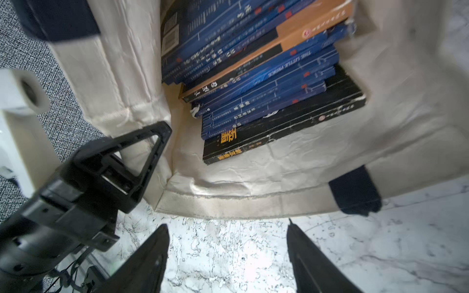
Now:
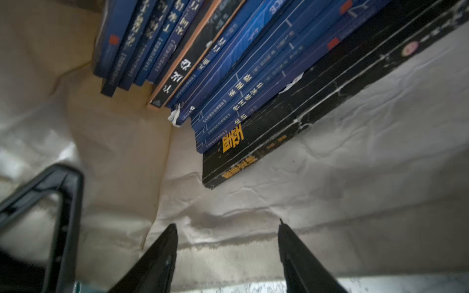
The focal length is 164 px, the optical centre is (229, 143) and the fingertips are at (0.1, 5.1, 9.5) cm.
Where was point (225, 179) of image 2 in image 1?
[218, 160]
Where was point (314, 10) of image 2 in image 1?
[290, 82]
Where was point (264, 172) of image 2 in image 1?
[244, 161]
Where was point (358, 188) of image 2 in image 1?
[290, 177]
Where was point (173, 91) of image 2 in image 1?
[199, 95]
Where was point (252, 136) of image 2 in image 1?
[242, 137]
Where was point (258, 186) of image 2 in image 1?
[239, 169]
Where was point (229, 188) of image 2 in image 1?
[220, 167]
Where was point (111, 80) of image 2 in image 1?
[163, 78]
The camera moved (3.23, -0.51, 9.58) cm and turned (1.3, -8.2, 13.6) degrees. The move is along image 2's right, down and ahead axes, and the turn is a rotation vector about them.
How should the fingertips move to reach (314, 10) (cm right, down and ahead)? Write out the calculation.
Match in image 1: (290, 82)
Lens distortion: small
Without the rotation = (290, 82) rotated by (-1.3, 8.2, -13.6) degrees = (300, 67)
Disparity in y = 67 − 10 = 57 px
Pixels from centre = 67 − 143 = -76 px
Depth = (focal length × move down − pixels from centre × move ahead) / disparity = (164 × (-0.51) − (-76) × 9.58) / 57 = (-83.64 − (-728.08)) / 57 = 644.44 / 57 = 11.3 cm
Right of the camera ≈ 5.9 cm
Down from the camera ≈ -8.5 cm
From the fingertips = (right, down, depth) − fingertips = (5.9, -8.5, 11.3) − (0.1, 5.1, 9.5) = (5.8, -13.6, 1.8) cm
Between the fingers? no
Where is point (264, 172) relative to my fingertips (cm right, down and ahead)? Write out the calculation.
Match in image 1: (244, 161)
Lens distortion: small
Without the rotation = (244, 161) rotated by (-1.3, 8.2, -13.6) degrees = (272, 158)
Disparity in y = 158 − 172 = -14 px
Pixels from centre = 158 − 143 = 15 px
Depth = (focal length × move down − pixels from centre × move ahead) / disparity = (164 × (-0.51) − 15 × 9.58) / (-14) = (-83.64 − 143.7) / (-14) = -227.34 / (-14) = 16.2 cm
Right of the camera ≈ 3.5 cm
Down from the camera ≈ 2.7 cm
From the fingertips = (right, down, depth) − fingertips = (3.5, 2.7, 16.2) − (0.1, 5.1, 9.5) = (3.4, -2.4, 6.7) cm
Between the fingers? no
